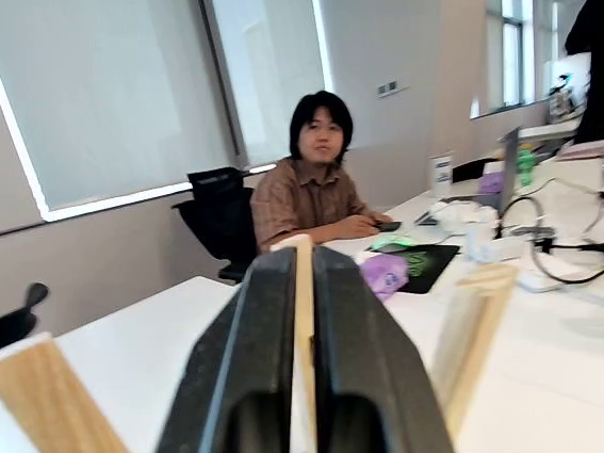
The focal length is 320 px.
### Estimate depth: the spot at x=596, y=362. Answer in inches.
about 14.3 in

### What's the z-distance of the spot at x=532, y=238 from the camera, in inches?
about 24.6 in

### How far off is the spot at x=444, y=256 from the spot at x=532, y=238, in inches?
about 6.5 in

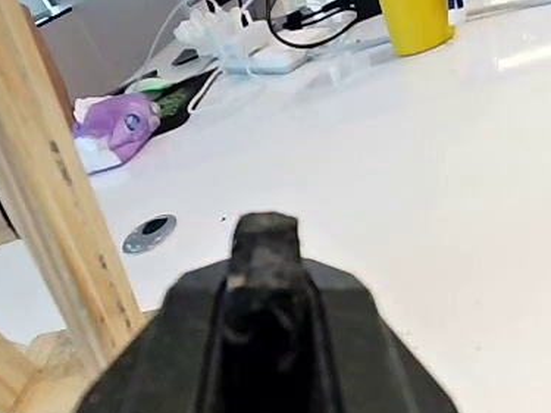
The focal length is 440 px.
### Estimate depth: the spot at x=470, y=9. Answer in inches.
about 22.1 in

### What's the z-distance of the spot at x=394, y=285 from the camera, in inches?
about 9.7 in

### How far off is the spot at x=467, y=216 from the spot at x=394, y=285, in inches?
about 2.6 in

